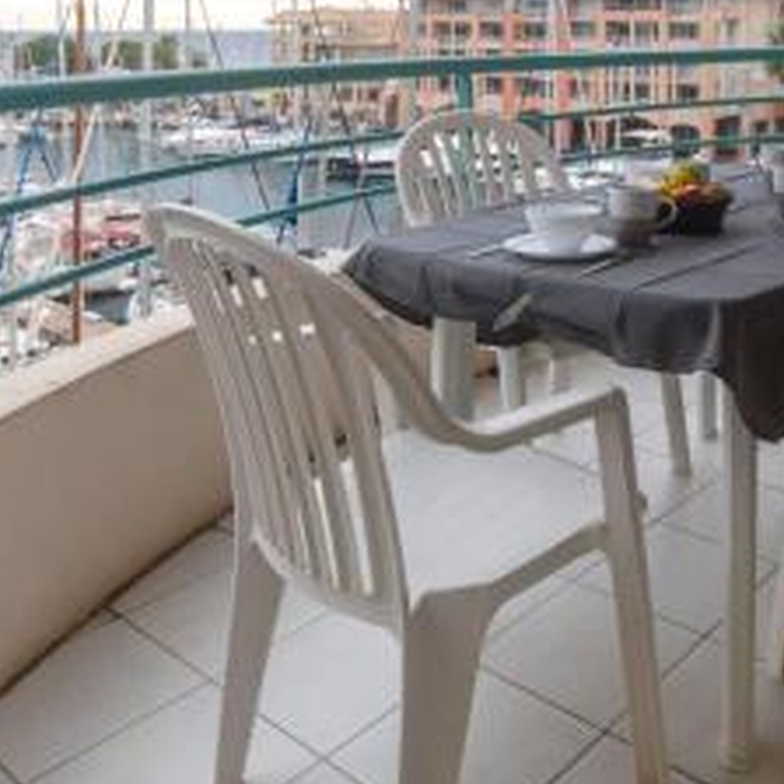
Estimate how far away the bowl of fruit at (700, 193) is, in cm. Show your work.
Opposite edges: (695, 160), (695, 236)
True size ≈ 13.1 cm
Size in the image = 236 - 160 = 76 px
Focal length ≈ 980 px
Distance from the camera = focal length * true size / size in the image = 980 * 13.1 / 76 = 168.9 cm
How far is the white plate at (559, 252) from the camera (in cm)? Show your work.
Opposite edges: (501, 247), (616, 247)
True size ≈ 17.9 cm
Size in the image = 616 - 501 = 115 px
Distance from the camera = focal length * true size / size in the image = 980 * 17.9 / 115 = 152.5 cm
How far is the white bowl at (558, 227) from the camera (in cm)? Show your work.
Opposite edges: (524, 214), (600, 214)
True size ≈ 11.6 cm
Size in the image = 600 - 524 = 76 px
Distance from the camera = focal length * true size / size in the image = 980 * 11.6 / 76 = 149.6 cm
